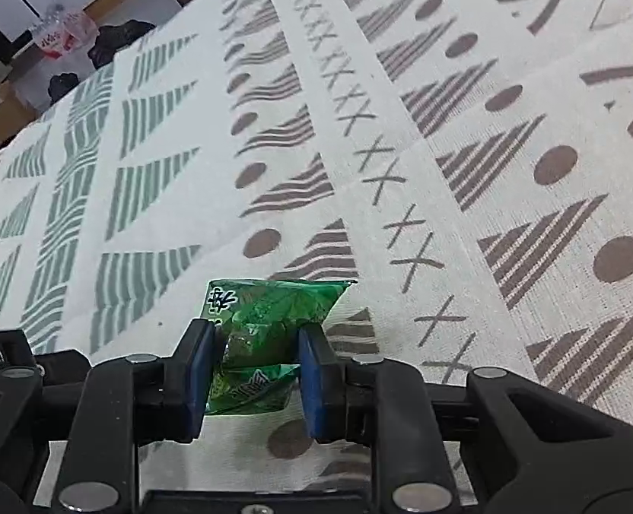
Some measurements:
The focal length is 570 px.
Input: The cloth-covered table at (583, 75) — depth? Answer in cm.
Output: 20cm
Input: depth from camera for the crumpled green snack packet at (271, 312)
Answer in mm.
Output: 138mm
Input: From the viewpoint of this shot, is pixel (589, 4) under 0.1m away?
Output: No
